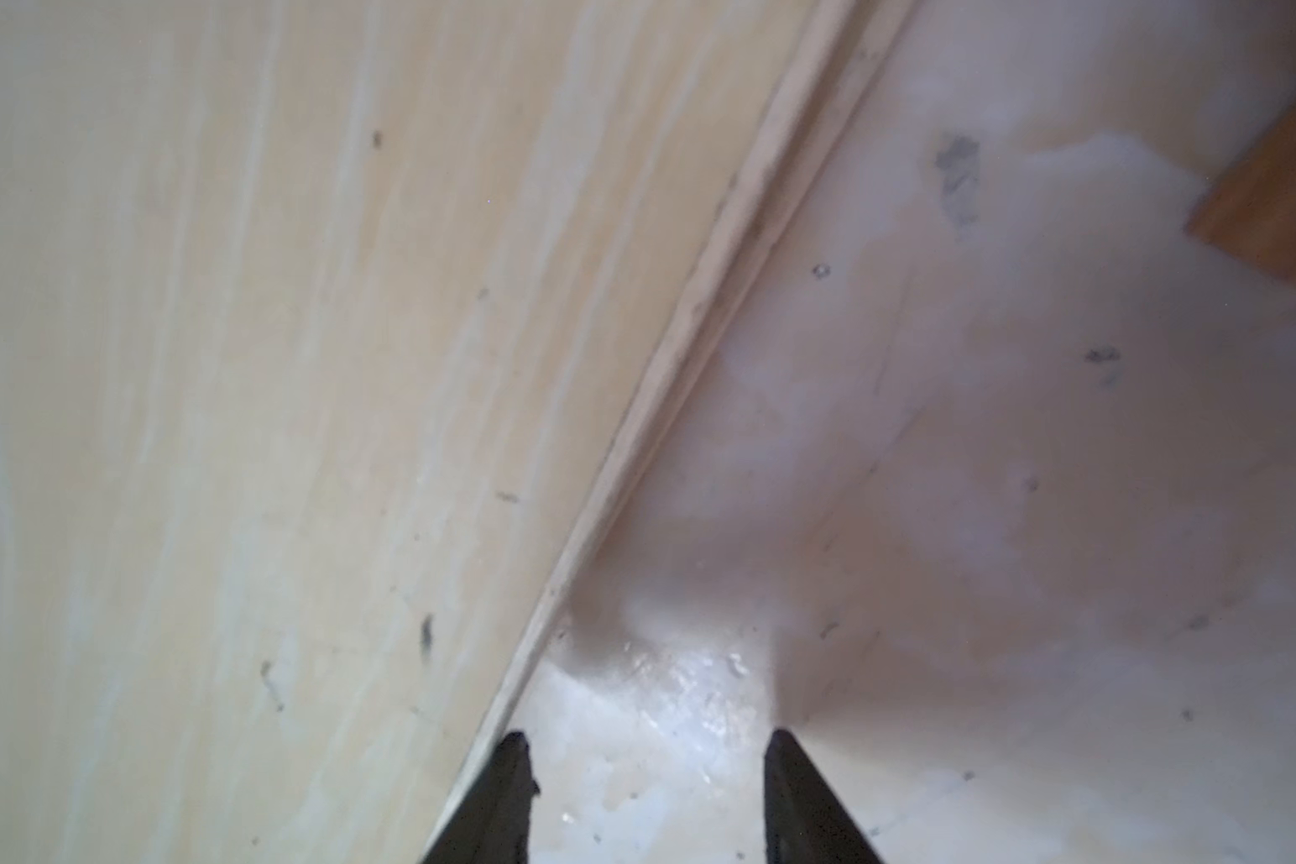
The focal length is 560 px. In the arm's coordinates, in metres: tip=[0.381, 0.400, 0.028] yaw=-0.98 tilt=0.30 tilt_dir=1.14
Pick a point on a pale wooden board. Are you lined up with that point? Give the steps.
Pale wooden board: pixel (270, 231)
Going straight down, the gripper lands at: (653, 705)
Gap right in the picture ~ -0.064 m
Gap up in the picture ~ 0.083 m
Picture right, in the arm's axes = (cos(yaw), sin(yaw)) = (cos(-0.98), sin(-0.98)) = (0.557, -0.830)
Picture up, in the arm's axes = (-sin(yaw), cos(yaw)) = (0.830, 0.557)
Move = gap right * picture right + gap up * picture up = -0.064 * (0.557, -0.830) + 0.083 * (0.830, 0.557) = (0.033, 0.099) m
Goal = tip + move = (0.381, 0.400) + (0.033, 0.099) = (0.414, 0.499) m
Length of the move = sqrt(0.033**2 + 0.099**2) = 0.104 m
Lined up (within 0.02 m)? 0.104 >= 0.02, so no
